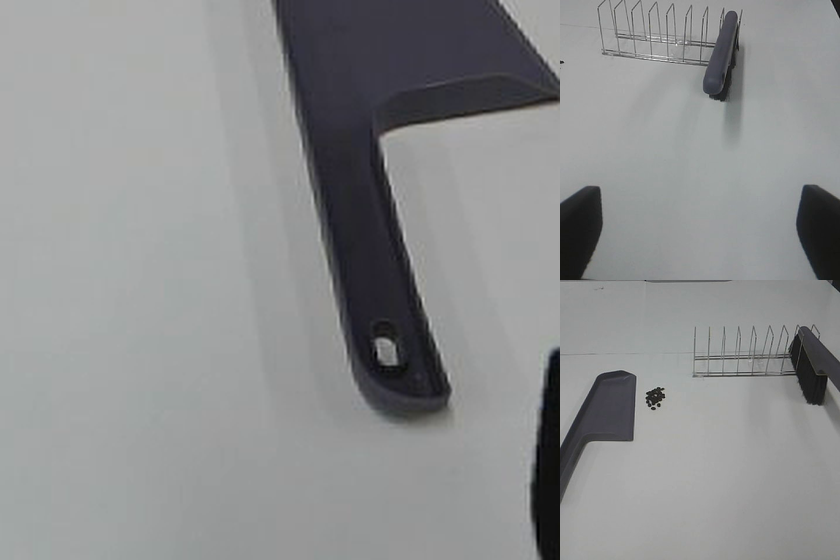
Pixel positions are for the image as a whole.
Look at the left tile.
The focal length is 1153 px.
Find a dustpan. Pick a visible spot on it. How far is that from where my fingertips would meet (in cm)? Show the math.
Where the fingertips would meet: at (233, 437), depth ≈ 12.1 cm
Dustpan: at (392, 57), depth ≈ 51.2 cm
Ahead = object depth - fingertip depth = 51.2 - 12.1 = 39.1 cm
Right of the fingertips ≈ 7.0 cm
Down from the fingertips ≈ -6.6 cm
Straight-line distance = sqrt(ahead^2 + right^2 + down^2) = sqrt(39.1^2 + 7.0^2 + (-6.6)^2) = 40.3 cm
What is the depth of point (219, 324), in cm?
43.5
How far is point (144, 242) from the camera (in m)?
0.464
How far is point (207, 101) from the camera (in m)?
0.512
